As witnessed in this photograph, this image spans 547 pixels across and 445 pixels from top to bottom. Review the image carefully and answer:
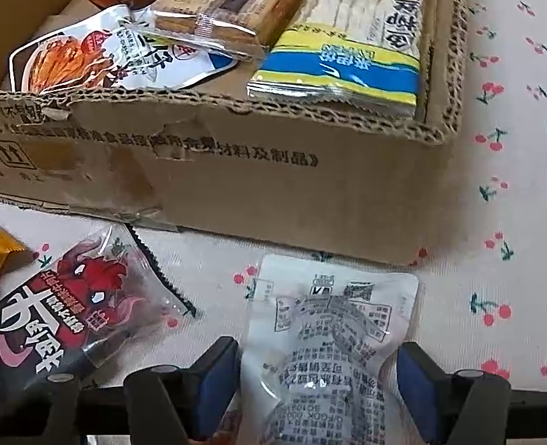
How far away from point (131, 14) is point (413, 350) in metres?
0.225

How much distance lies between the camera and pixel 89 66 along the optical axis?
225mm

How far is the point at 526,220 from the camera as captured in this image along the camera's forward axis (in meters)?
0.187

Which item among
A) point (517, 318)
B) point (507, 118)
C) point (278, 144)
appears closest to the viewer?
point (278, 144)

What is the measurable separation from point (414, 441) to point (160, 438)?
0.097 m

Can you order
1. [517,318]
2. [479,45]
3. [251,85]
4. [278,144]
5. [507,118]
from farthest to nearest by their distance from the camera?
[479,45]
[507,118]
[251,85]
[517,318]
[278,144]

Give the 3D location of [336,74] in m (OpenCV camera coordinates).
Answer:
(0.025, -0.062, 0.189)

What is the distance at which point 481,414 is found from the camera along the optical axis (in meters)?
0.072

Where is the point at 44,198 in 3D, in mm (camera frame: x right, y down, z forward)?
(-106, -11, 201)

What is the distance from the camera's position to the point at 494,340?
163mm

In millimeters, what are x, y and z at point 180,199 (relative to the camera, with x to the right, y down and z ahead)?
(-34, -8, 172)

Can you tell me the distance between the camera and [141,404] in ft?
0.265

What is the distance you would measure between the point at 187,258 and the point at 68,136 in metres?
0.070

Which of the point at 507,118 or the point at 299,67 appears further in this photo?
the point at 507,118

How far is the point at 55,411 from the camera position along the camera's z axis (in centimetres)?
7.6

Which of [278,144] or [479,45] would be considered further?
[479,45]

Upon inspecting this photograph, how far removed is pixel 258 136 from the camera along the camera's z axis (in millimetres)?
129

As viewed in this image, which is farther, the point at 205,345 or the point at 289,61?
the point at 289,61

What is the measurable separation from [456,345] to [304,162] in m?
0.091

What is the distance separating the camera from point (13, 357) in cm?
15.4

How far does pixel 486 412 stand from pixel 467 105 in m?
0.188

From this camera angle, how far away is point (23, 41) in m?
0.255

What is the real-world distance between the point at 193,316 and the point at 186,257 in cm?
2.6
